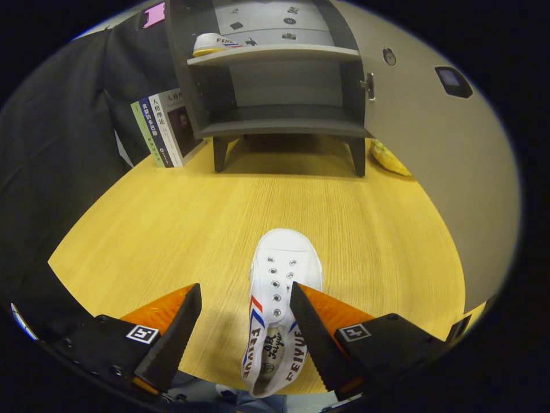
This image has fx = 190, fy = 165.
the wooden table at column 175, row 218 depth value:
320 mm.
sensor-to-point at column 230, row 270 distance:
241 mm.
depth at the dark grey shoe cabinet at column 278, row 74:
432 mm.
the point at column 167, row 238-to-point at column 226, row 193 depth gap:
77 mm.
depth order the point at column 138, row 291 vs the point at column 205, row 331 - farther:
The point at column 138, row 291.
